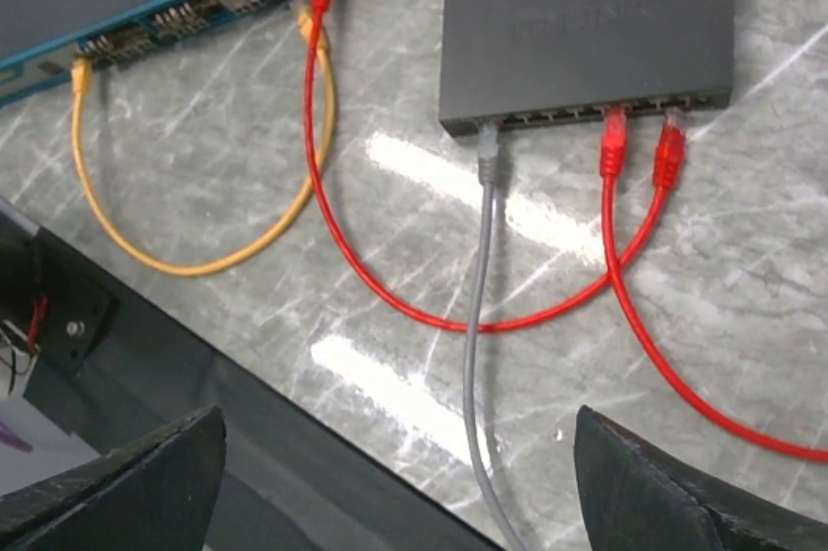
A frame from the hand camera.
Query: How much more forward travel do the fingers need to be level with the red plug near column 669, row 153?
[A] 12.1 centimeters
[B] 21.0 centimeters
Result: B
Query: do i go right to grab the red plug near column 669, row 153?
[A] No
[B] Yes
Result: B
